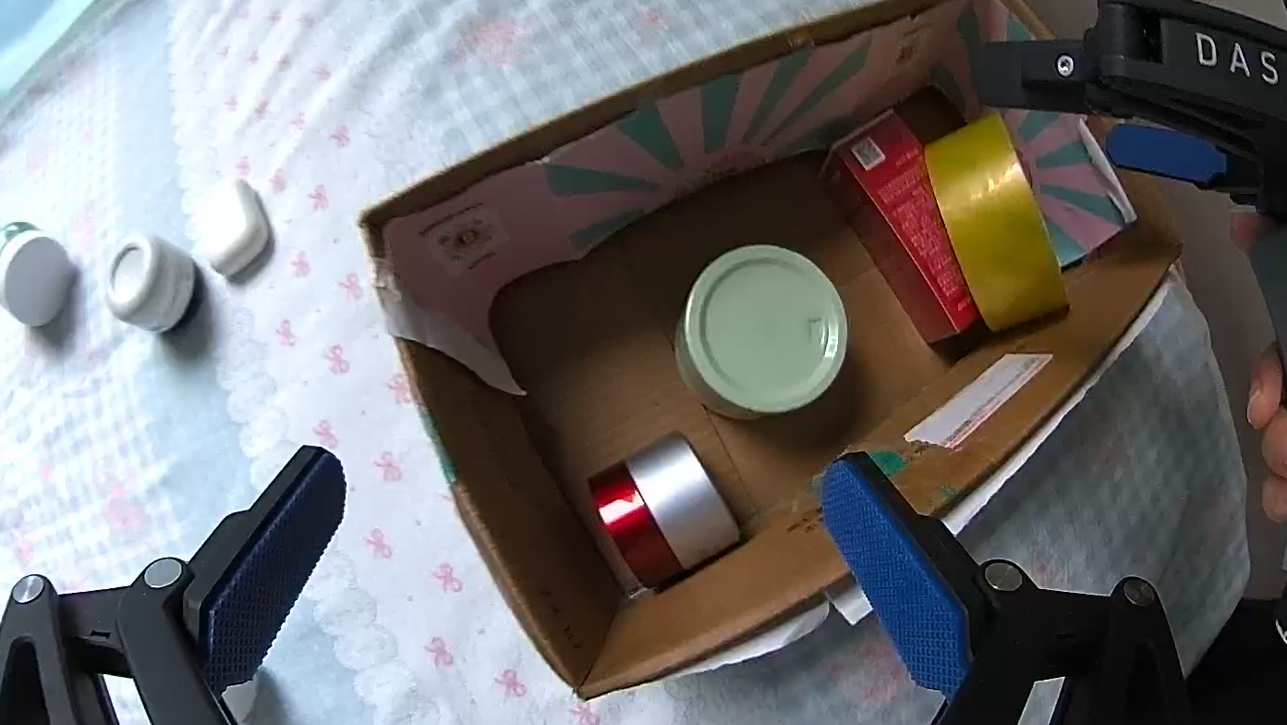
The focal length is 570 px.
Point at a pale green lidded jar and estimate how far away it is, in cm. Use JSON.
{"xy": [762, 328], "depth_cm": 21.9}
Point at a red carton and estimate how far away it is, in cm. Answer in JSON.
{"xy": [901, 227], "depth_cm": 22.7}
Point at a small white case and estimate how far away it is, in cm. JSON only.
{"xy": [236, 227], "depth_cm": 28.4}
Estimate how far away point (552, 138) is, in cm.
19.0
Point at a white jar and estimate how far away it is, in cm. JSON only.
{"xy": [148, 282], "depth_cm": 24.9}
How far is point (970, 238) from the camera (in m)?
0.20
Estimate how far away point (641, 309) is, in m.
0.26
